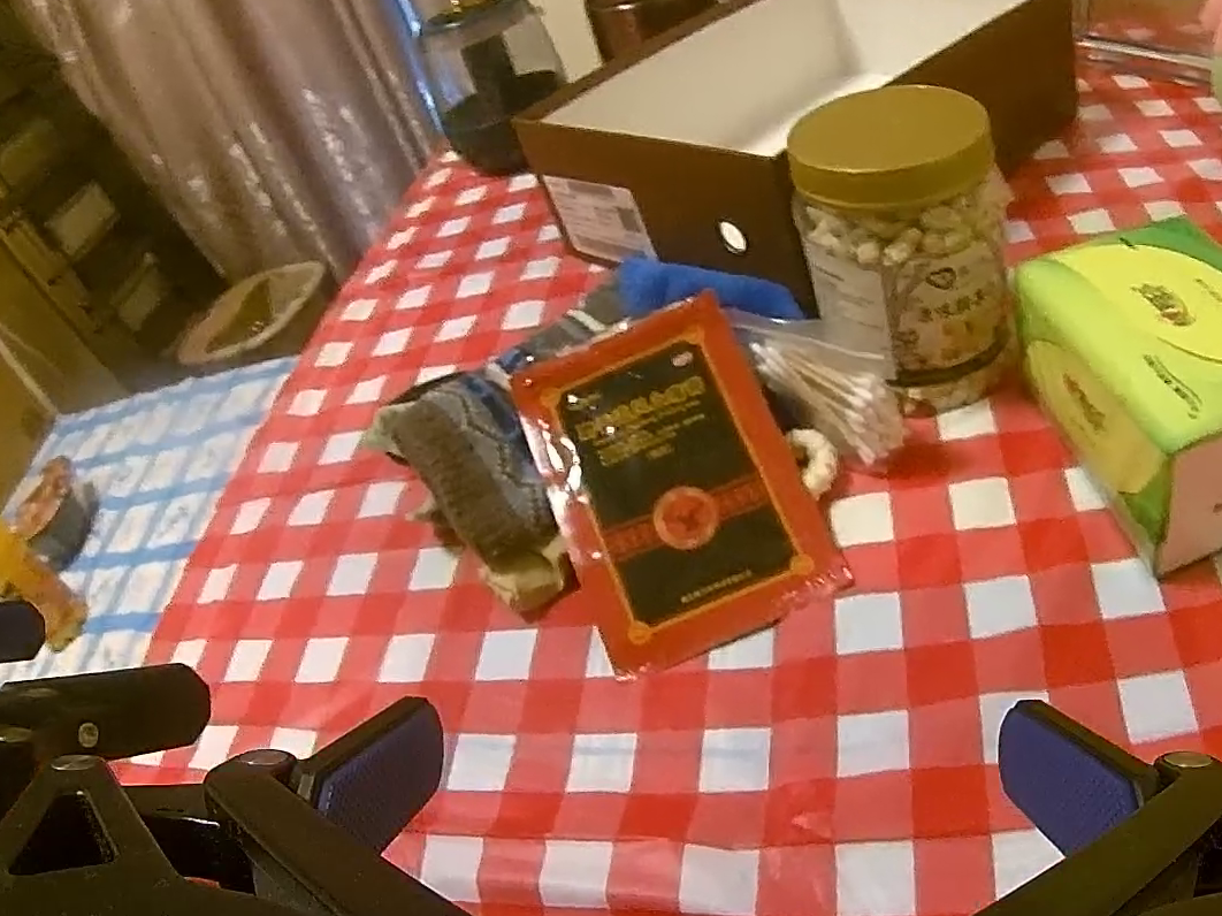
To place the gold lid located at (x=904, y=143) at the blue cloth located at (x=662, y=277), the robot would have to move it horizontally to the left in the image.
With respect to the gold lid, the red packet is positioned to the left in the frame.
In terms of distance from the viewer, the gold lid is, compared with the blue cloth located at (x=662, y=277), closer.
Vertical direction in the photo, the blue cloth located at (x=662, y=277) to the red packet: down.
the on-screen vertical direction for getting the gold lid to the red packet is down
